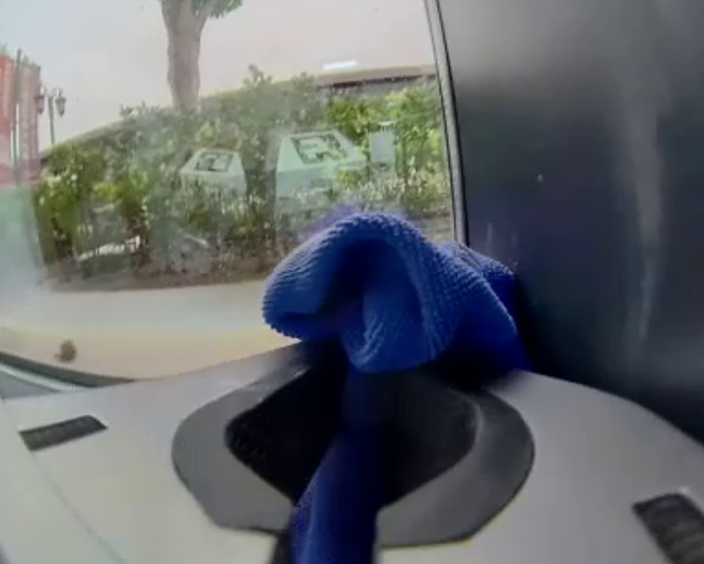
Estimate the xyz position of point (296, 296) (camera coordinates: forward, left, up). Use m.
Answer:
(0.092, 0.018, -0.005)

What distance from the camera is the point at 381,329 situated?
0.291 ft

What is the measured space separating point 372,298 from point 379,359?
2.0 centimetres

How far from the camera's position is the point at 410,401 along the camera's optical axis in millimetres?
94

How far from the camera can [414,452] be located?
0.316 ft

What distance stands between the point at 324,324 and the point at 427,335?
36 millimetres

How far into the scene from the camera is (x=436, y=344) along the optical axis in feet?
0.274

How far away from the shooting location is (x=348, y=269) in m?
0.089

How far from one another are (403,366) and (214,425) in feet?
0.185

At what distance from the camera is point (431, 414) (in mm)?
84

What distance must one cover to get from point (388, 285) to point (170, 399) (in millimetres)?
67

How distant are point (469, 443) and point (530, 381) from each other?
0.024 m

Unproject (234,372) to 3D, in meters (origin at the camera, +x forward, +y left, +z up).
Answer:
(0.082, 0.035, -0.028)

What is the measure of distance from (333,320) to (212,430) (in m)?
0.052

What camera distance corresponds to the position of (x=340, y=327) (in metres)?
0.099

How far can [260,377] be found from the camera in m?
0.081

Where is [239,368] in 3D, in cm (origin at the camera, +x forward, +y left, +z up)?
(8.4, 3.4, -2.7)

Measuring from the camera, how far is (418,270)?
77mm
